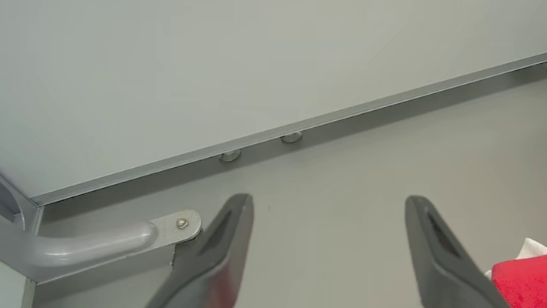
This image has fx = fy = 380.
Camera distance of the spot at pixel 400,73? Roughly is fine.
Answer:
23 in
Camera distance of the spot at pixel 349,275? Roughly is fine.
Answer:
19 in
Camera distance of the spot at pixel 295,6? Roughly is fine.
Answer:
18 in
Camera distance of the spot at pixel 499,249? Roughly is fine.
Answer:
18 in
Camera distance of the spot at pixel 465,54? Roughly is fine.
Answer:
23 in
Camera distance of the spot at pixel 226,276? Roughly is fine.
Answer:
3 in
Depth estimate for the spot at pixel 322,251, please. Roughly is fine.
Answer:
20 in
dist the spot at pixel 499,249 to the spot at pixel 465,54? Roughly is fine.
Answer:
12 in
